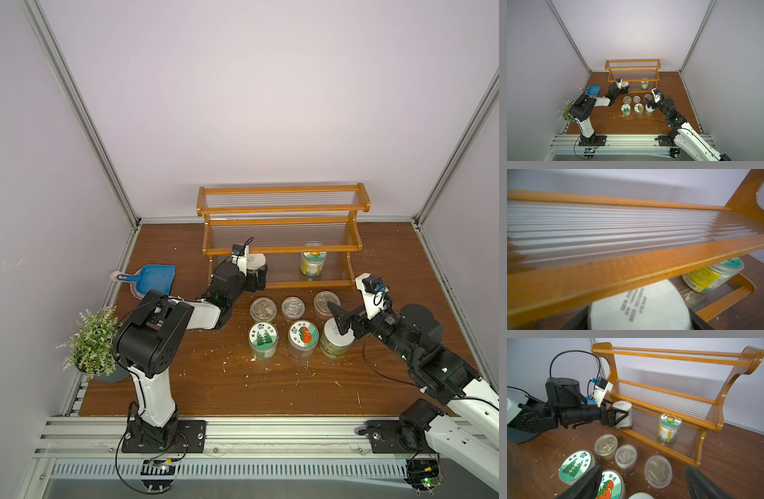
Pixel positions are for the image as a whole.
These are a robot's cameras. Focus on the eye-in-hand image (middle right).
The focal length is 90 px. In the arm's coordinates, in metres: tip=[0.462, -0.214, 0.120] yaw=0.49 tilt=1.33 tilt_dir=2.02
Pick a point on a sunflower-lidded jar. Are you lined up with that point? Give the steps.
Sunflower-lidded jar: at (708, 280)
Spot straight below the gripper: (635, 306)
Error right in the image ≈ 0.161 m
Error up in the image ≈ 0.070 m
Image right, in the arm's axes = (cos(yaw), sin(yaw)) = (cos(0.49), sin(0.49)) = (0.882, 0.471)
Image up, in the arm's axes = (-sin(yaw), cos(yaw)) = (-0.471, 0.882)
Move = error right · image right + error up · image up = 0.161 · (0.882, 0.471) + 0.070 · (-0.471, 0.882) = (0.109, 0.138) m
New position = tip + move = (0.462, -0.214) + (0.109, 0.138) = (0.571, -0.076) m
Length of the move = √(0.109² + 0.138²) = 0.176 m
Lined up (within 0.02 m)? 0.176 ≥ 0.02, so no
